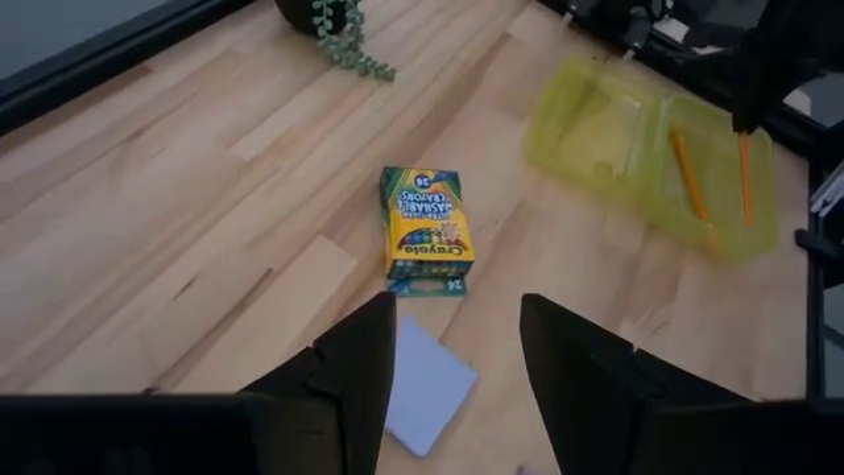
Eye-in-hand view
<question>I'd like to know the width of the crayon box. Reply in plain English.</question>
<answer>Maybe 7 centimetres.</answer>
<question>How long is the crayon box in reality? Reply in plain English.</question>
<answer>Roughly 12 centimetres.</answer>
